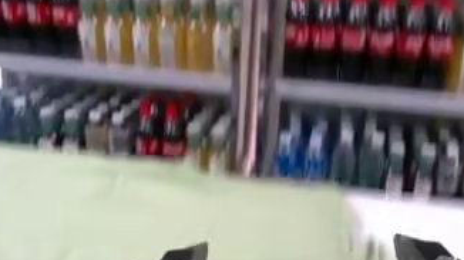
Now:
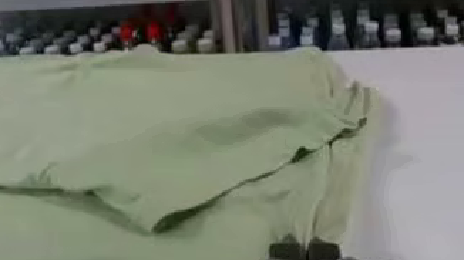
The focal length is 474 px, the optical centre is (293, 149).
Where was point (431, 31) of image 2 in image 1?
[433, 152]
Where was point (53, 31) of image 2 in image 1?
[75, 94]
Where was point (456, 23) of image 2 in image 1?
[456, 145]
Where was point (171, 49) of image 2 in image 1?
[186, 134]
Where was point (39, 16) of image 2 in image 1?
[63, 77]
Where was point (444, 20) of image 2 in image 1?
[446, 141]
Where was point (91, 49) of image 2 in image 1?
[110, 118]
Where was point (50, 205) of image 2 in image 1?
out of view
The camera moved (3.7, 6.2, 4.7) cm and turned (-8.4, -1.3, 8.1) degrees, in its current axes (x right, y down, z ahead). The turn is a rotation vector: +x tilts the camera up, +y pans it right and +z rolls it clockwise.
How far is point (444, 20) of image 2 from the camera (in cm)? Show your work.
In image 1: (446, 141)
Lens distortion: small
Without the rotation = (446, 141) rotated by (8.4, 1.3, -8.1) degrees = (453, 48)
Parallax in y = 48 - 20 = 28 px
Pixels from centre = 48 - 149 = -101 px
Depth = (focal length · move down - pixels from centre · move ahead) / parallax = (474 · 6.2 - (-101) · 4.7) / 28 = (2938.8 - (-474.7)) / 28 = 3413.5 / 28 = 121.9 cm
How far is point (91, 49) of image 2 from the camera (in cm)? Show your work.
In image 1: (110, 118)
Lens distortion: small
Without the rotation = (110, 118) rotated by (8.4, 1.3, -8.1) degrees = (112, 74)
Parallax in y = 74 - 49 = 25 px
Pixels from centre = 74 - 149 = -75 px
Depth = (focal length · move down - pixels from centre · move ahead) / parallax = (474 · 6.2 - (-75) · 4.7) / 25 = (2938.8 - (-352.5)) / 25 = 3291.3 / 25 = 131.7 cm
